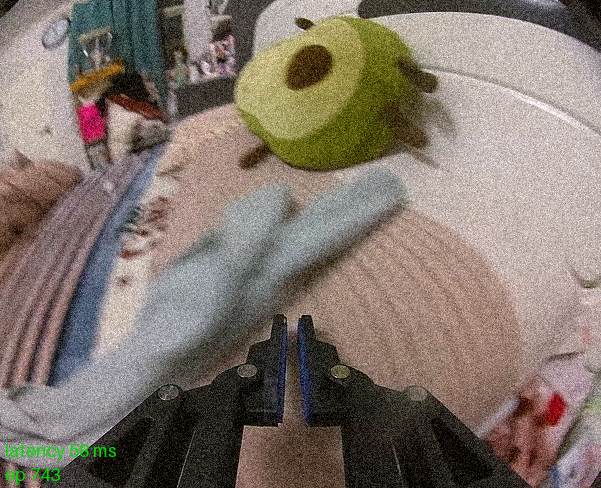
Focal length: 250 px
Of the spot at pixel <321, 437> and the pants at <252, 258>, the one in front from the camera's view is the spot at pixel <321, 437>.
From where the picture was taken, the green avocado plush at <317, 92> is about 29.7 cm away.
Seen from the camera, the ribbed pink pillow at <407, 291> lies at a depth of 14.4 cm.
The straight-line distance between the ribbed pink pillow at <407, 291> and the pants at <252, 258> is 10.5 cm.
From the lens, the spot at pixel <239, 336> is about 13.8 cm away.
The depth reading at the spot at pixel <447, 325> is 12.1 cm.
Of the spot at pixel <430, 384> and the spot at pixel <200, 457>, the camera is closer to the spot at pixel <200, 457>.
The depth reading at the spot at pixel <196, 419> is 5.6 cm.
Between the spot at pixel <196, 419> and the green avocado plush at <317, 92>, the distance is 36.0 cm.
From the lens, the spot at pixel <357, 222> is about 18.9 cm away.
